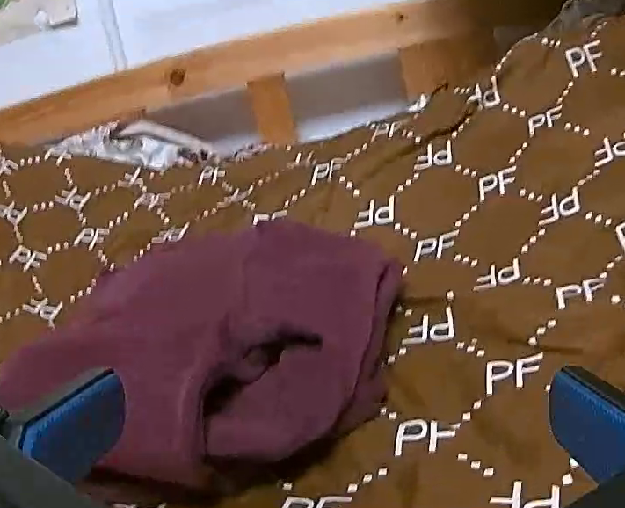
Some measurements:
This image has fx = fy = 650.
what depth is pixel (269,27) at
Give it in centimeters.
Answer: 81.6 centimeters
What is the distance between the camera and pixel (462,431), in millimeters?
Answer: 313 millimeters
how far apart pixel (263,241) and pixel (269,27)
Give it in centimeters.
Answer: 43.7 centimeters
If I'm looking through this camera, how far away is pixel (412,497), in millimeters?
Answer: 274 millimeters
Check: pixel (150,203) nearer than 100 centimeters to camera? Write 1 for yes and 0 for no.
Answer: 1
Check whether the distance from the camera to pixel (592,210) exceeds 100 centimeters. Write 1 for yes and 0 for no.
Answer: 0
